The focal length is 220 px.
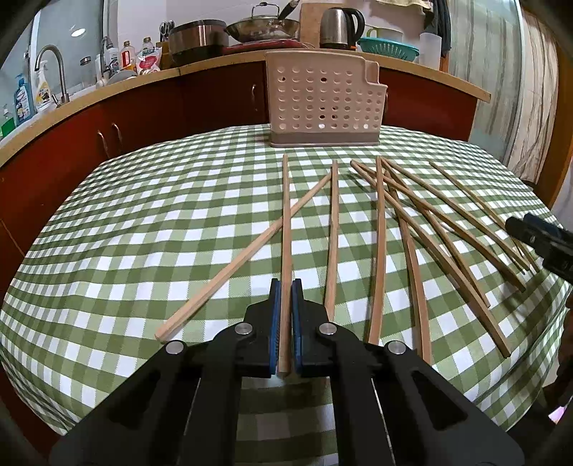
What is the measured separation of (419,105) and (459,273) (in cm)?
65.0

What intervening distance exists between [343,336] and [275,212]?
0.137 metres

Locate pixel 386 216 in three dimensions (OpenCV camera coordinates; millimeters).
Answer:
(90, -14, 187)

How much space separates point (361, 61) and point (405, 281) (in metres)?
0.286

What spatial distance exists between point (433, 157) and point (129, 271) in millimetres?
443

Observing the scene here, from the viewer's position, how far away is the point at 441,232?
162mm

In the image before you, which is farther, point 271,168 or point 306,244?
point 271,168

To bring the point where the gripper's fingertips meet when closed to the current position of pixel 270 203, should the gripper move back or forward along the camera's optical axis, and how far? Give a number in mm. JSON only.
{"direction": "forward", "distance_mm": 74}

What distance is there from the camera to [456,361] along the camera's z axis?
0.279 feet

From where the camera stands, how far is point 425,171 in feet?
0.870

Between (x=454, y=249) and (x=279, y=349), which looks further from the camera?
(x=454, y=249)

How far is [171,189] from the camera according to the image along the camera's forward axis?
23.3 centimetres

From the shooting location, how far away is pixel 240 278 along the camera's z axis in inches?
5.53

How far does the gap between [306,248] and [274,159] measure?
16.2 cm

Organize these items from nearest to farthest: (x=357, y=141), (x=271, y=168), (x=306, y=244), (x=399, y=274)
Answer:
(x=399, y=274), (x=306, y=244), (x=271, y=168), (x=357, y=141)

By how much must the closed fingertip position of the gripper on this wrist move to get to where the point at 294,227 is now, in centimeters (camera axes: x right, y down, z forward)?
(0.7, -3.8, 4.8)

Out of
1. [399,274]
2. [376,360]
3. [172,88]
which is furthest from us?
[172,88]

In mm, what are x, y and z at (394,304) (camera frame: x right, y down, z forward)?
(68, 46, 122)

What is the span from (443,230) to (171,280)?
0.741 feet

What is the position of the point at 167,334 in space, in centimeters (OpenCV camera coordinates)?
(-7.1, 6.1, 10.7)

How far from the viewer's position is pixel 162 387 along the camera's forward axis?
4.4 centimetres

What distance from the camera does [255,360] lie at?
0.064 m

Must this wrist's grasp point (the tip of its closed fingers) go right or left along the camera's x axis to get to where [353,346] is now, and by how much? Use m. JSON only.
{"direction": "right", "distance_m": 0.023}

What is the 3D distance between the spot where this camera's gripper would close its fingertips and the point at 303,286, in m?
0.012

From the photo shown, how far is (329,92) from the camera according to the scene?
257 mm

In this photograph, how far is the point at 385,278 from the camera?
0.449 ft

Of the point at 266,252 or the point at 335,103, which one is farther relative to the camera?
the point at 335,103
